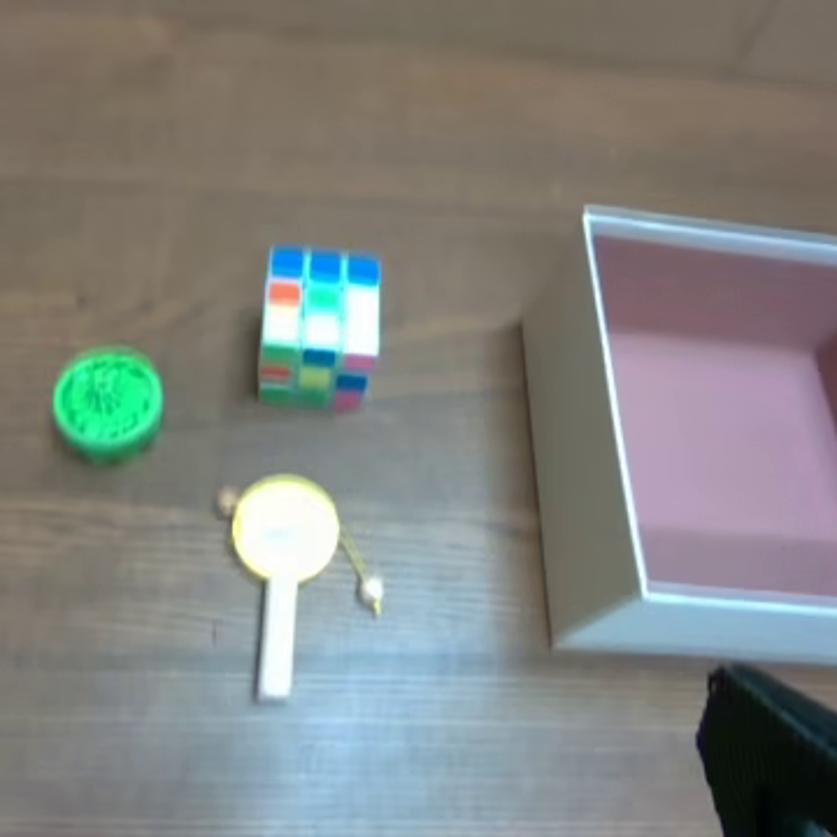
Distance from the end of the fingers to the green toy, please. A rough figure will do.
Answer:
Something like 30 cm.
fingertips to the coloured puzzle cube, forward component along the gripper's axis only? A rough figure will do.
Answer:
29 cm or so.
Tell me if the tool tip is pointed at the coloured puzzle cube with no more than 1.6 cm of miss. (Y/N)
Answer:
N
